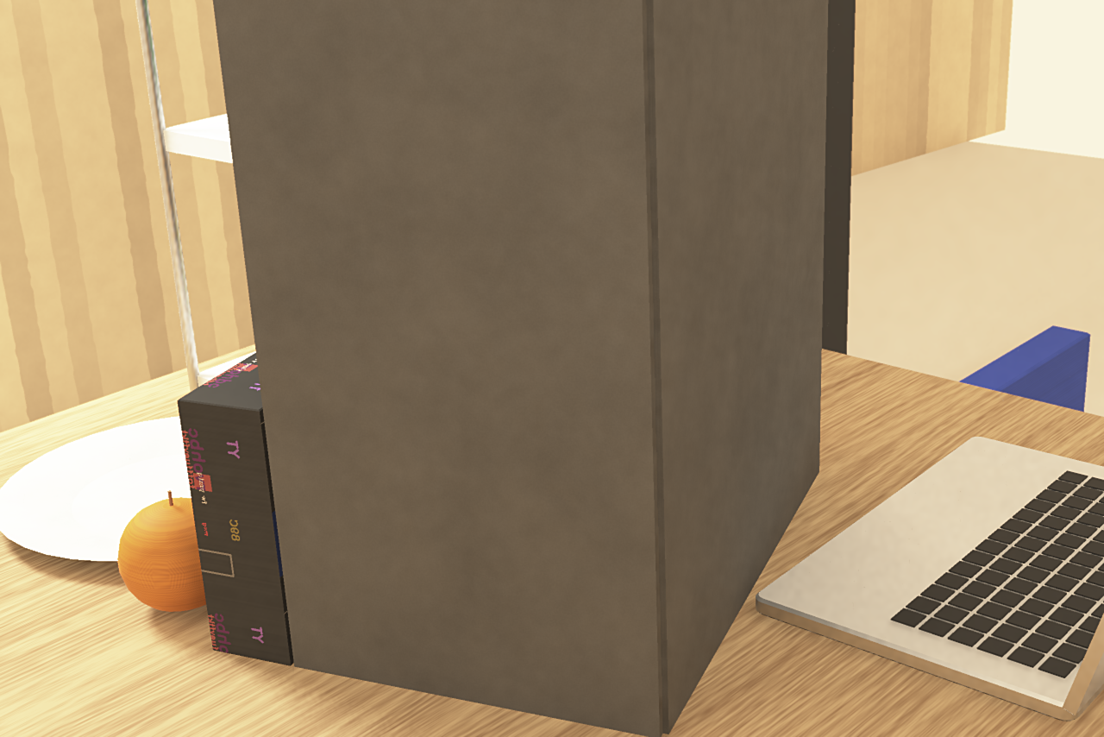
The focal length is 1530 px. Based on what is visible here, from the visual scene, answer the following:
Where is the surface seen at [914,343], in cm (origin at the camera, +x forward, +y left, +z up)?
(379.6, -89.9, 6.1)

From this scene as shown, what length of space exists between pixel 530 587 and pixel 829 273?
223.8cm

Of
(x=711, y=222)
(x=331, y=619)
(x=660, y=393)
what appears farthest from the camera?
(x=331, y=619)

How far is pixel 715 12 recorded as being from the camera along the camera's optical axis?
81.0 cm

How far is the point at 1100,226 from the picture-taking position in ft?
15.308

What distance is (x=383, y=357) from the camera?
840 mm

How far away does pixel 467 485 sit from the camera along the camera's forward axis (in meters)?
0.849

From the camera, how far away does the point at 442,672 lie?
2.961ft

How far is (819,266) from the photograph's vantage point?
1.105m

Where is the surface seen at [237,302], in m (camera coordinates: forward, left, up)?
(3.860, 0.793, 0.166)

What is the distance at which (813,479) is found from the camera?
115.8cm

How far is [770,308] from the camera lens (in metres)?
0.983

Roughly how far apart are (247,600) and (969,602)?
44.9 cm

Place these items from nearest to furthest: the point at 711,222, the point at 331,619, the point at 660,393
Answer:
1. the point at 660,393
2. the point at 711,222
3. the point at 331,619

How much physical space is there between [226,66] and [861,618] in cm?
50.0

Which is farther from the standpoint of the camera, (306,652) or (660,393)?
(306,652)

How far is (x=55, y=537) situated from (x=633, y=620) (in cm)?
48.3

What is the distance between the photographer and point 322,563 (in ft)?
2.983

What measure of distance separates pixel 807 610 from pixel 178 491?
50.7cm

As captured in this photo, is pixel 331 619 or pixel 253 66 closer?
pixel 253 66

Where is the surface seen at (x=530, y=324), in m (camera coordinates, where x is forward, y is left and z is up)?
(0.797, 0.011, 0.023)

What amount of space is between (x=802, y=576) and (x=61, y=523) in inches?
21.41

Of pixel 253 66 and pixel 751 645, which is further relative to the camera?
pixel 751 645
